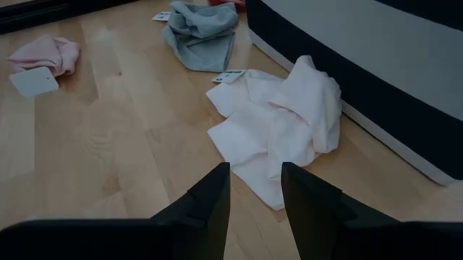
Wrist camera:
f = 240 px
<question>Tell me the distance from the camera to the cloth at (278, 129). No need to be exact.</question>
<answer>236 mm</answer>
<question>Sideways adjustment for the pink garment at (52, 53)? No need to be exact.</question>
<answer>left: 297 mm</answer>
<question>Relative to my fingertips, how far to the side is the cloth at (278, 129)? No need to be exact.</question>
<answer>right: 34 mm</answer>
<question>Up or down from the gripper's aim in the wrist cam: how far to the pink garment? No need to be exact.</question>
<answer>up: 43 mm</answer>
<question>How far away is the white tag at (227, 76) from the hand's fingertips? No need to be exact.</question>
<answer>244 mm</answer>
<question>Tell me the along-axis distance from the gripper's tips to the pink garment. No need to be exact.</question>
<answer>290 mm</answer>
